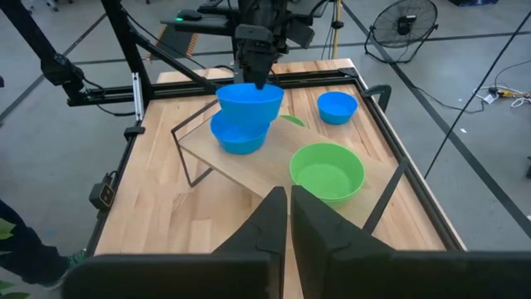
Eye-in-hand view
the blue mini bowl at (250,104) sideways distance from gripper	left 3 centimetres
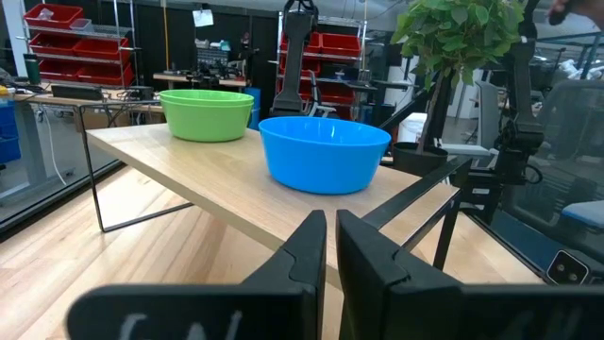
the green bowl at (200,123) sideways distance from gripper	left 14 centimetres
